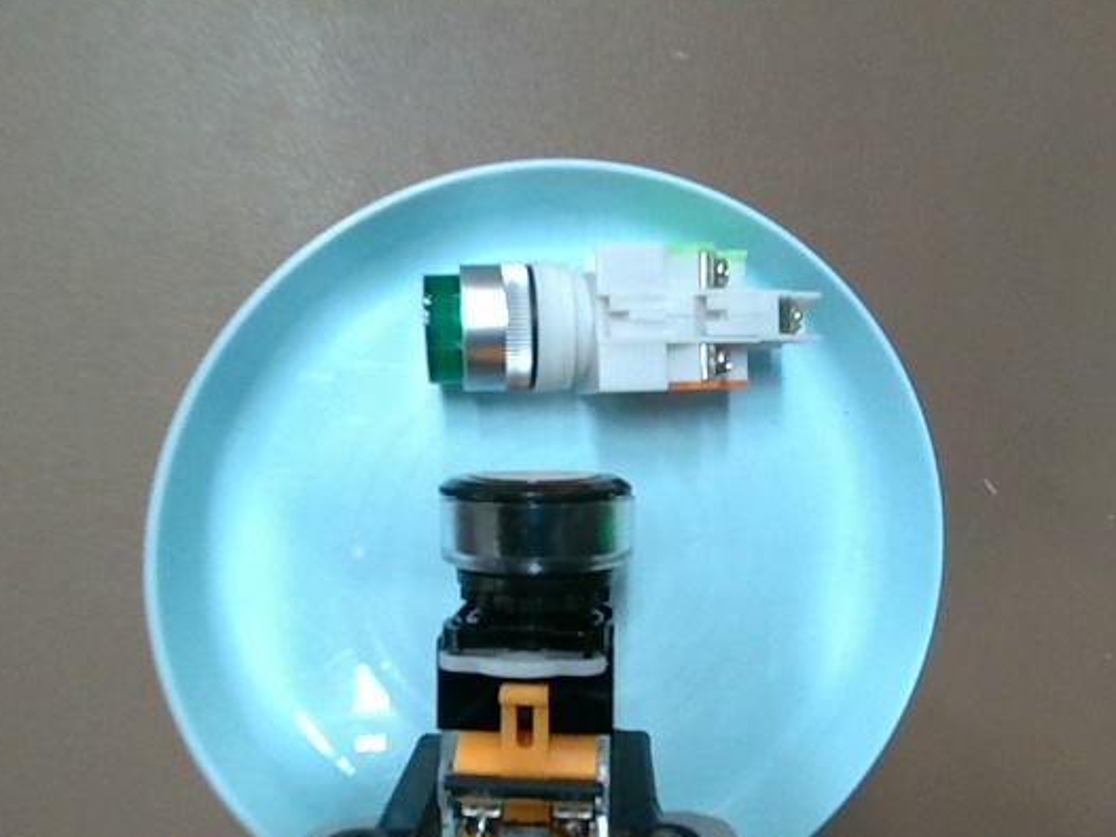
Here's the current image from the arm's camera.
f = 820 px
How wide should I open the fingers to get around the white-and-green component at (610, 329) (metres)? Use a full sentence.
The breadth of the white-and-green component at (610, 329) is about 0.030 m.
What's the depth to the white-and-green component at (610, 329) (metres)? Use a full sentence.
The white-and-green component at (610, 329) has a depth from the camera of 0.166 m.
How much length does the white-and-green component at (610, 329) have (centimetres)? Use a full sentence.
The real-world length of the white-and-green component at (610, 329) comes to approximately 7.9 cm.
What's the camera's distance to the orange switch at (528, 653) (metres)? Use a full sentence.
Relative to the camera, the orange switch at (528, 653) sits at a depth of 0.138 m.
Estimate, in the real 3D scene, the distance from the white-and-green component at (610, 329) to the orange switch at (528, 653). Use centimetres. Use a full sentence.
The estimated distance from the orange switch at (528, 653) to the white-and-green component at (610, 329) is 6.7 cm.
